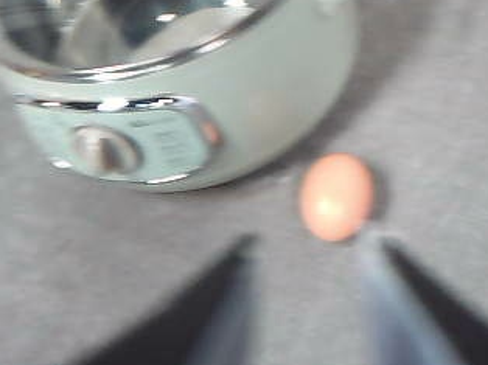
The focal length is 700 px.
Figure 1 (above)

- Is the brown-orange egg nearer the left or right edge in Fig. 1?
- right
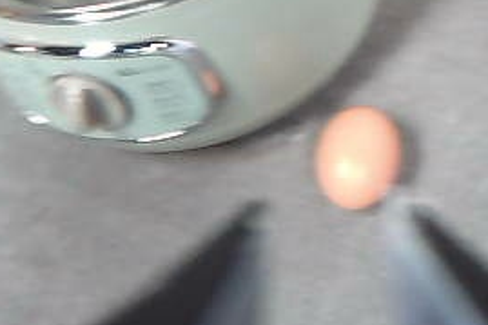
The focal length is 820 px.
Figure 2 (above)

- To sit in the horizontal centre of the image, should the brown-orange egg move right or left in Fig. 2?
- left
